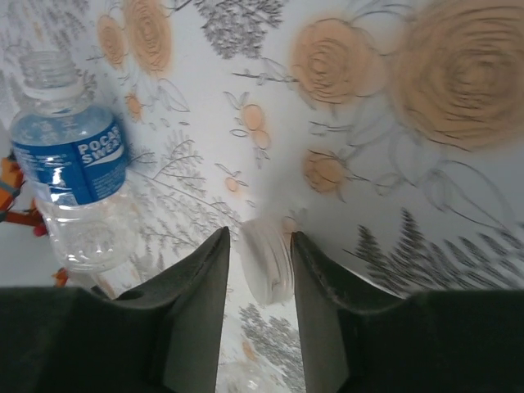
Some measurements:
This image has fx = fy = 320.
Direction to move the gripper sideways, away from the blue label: right.
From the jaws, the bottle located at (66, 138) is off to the left as seen in the photo.
